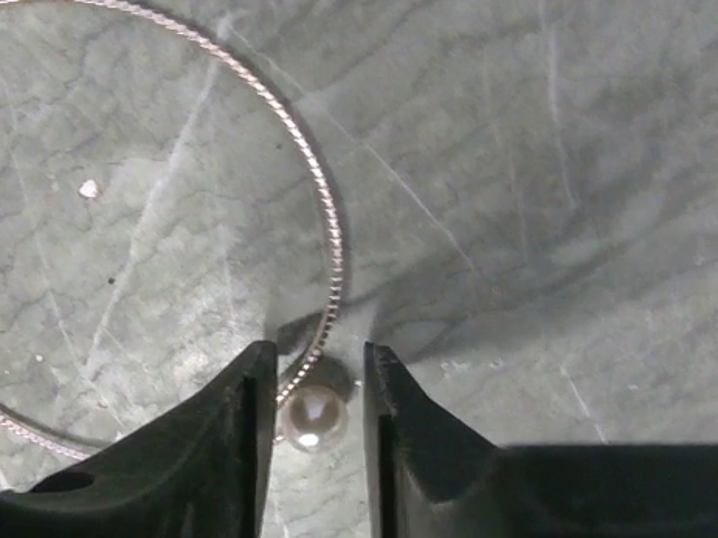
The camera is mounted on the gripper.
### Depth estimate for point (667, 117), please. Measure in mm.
125 mm

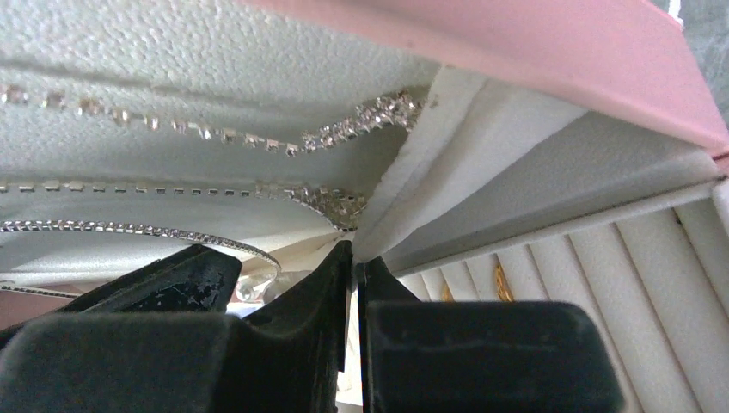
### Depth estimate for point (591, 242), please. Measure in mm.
104 mm

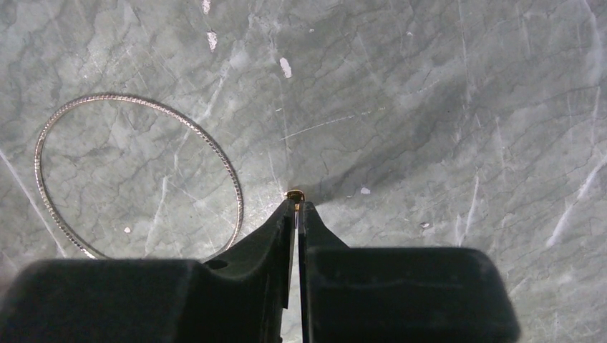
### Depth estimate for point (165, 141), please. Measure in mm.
148 mm

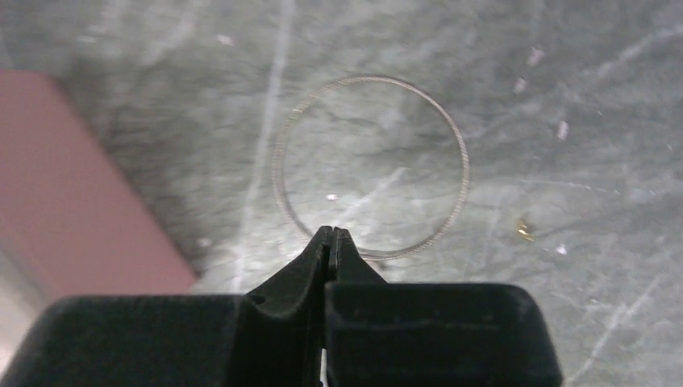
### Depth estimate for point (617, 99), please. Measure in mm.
166 mm

